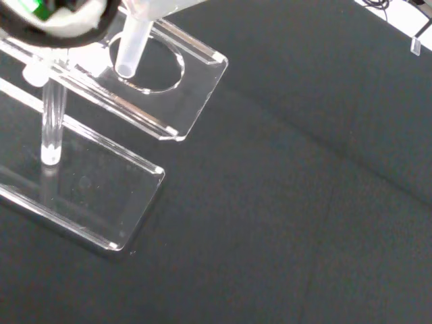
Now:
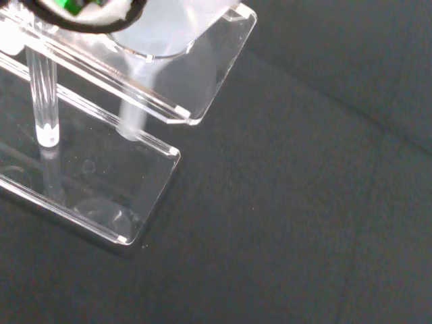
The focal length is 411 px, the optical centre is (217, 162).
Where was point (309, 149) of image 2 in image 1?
[276, 171]
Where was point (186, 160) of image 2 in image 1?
[170, 178]
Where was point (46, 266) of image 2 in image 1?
[47, 267]
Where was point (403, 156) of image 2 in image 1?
[359, 179]
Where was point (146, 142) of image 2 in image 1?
[135, 162]
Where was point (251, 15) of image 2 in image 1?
[223, 60]
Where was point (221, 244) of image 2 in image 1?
[199, 251]
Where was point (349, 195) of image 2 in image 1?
[311, 211]
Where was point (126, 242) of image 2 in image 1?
[117, 248]
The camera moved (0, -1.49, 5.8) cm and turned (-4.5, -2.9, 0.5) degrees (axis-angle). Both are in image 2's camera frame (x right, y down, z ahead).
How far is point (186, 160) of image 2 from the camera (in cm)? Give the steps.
Match in image 1: (170, 178)
Lens distortion: small
With the camera's turn undone = (170, 178) rotated by (4.5, 2.9, -0.5) degrees = (191, 146)
Parallax in y = 146 − 160 = -14 px
Pixels from centre = 146 − 162 = -16 px
Depth = (focal length × move down − pixels from centre × move ahead) ÷ parallax = (411 × (-1.49) − (-16) × 5.8) ÷ (-14) = (-612.39 − (-92.8)) ÷ (-14) = -519.59 ÷ (-14) = 37.1 cm
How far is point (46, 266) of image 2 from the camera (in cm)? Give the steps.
Match in image 1: (47, 267)
Lens distortion: small
With the camera's turn undone = (47, 267) rotated by (4.5, 2.9, -0.5) degrees = (74, 233)
Parallax in y = 233 − 266 = -33 px
Pixels from centre = 233 − 162 = 71 px
Depth = (focal length × move down − pixels from centre × move ahead) ÷ parallax = (411 × (-1.49) − 71 × 5.8) ÷ (-33) = (-612.39 − 411.8) ÷ (-33) = -1024.19 ÷ (-33) = 31.0 cm
